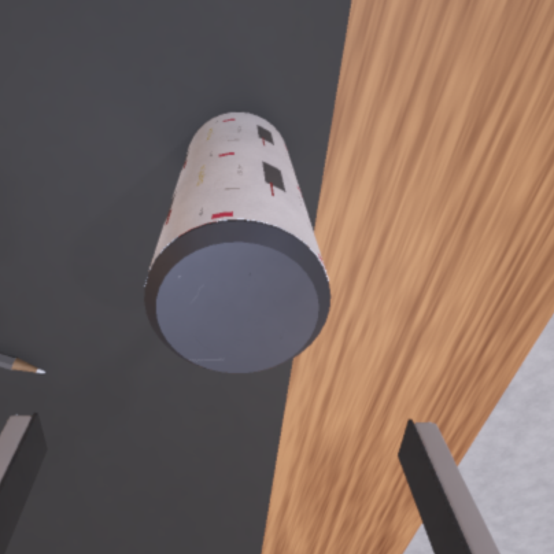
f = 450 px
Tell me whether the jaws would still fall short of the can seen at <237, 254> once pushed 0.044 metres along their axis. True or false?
false
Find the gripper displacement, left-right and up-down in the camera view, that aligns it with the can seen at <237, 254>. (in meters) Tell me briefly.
The offset is 0.004 metres right and 0.030 metres up.
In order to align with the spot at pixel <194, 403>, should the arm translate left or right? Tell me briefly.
left
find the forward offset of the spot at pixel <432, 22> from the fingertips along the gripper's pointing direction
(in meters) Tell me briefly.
I'd say 0.164 metres.
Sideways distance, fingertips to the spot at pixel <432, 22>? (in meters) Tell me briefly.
0.095 metres right, roughly.
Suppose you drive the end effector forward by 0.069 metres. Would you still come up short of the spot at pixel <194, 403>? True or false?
true
